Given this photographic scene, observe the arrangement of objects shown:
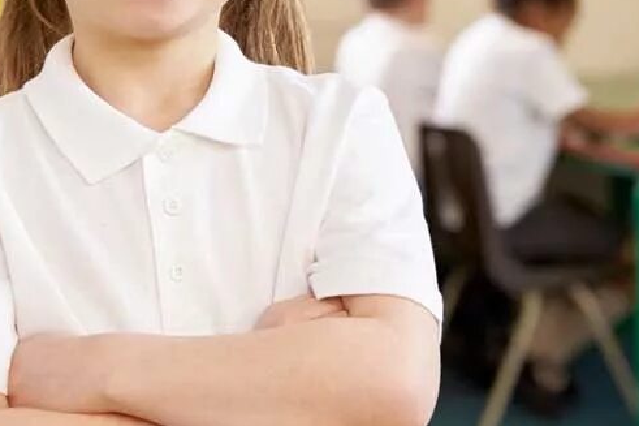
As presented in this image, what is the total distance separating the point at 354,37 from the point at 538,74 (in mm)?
644

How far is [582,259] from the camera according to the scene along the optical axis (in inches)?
180

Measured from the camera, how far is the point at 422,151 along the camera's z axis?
4595 mm

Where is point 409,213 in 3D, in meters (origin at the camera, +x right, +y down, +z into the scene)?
(0.06, 0.00, 1.41)

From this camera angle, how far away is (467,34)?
4.80m

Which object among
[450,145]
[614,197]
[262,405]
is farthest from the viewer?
[614,197]

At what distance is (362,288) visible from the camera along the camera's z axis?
1.36 m

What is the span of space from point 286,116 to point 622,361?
11.1ft

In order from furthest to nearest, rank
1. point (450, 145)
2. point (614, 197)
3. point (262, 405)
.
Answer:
point (614, 197)
point (450, 145)
point (262, 405)

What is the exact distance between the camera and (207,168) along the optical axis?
1360 mm

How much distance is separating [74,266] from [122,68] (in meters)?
0.15

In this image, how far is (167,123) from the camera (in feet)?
4.53

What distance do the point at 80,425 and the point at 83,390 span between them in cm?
2

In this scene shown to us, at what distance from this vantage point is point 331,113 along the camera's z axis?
55.0 inches

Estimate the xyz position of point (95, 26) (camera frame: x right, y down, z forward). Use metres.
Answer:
(-0.15, -0.13, 1.36)

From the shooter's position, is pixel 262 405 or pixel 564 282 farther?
pixel 564 282

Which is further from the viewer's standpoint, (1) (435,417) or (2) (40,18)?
(1) (435,417)

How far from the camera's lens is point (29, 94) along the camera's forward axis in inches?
54.4

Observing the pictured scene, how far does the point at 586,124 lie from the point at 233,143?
10.8 ft

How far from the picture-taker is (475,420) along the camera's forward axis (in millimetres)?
4722

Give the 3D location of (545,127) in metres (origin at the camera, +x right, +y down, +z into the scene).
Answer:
(0.53, -0.20, 4.68)

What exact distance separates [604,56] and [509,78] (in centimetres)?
137
